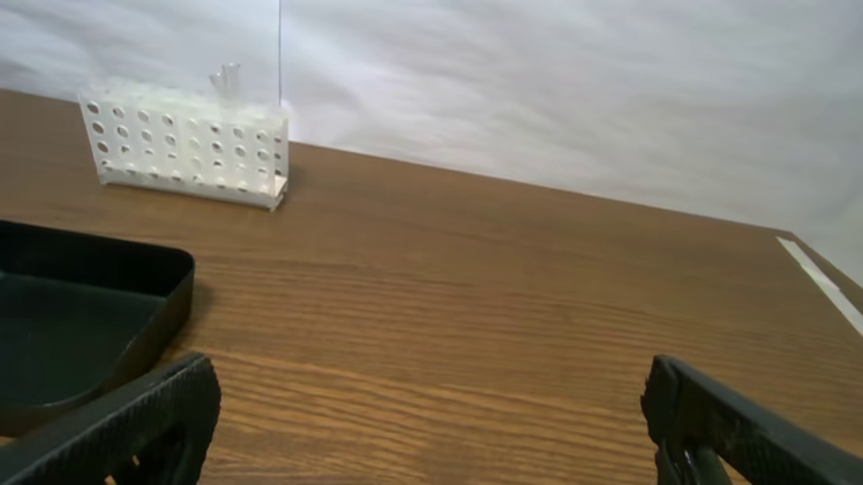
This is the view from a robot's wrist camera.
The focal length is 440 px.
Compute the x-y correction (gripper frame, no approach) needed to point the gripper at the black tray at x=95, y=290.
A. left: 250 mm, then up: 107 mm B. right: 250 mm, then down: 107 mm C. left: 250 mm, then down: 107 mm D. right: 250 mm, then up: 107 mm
C.
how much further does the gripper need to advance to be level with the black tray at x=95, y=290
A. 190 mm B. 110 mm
A.
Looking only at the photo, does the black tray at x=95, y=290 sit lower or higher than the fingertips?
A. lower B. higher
B.
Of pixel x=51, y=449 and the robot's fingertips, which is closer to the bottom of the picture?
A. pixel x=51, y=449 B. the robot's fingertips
A.
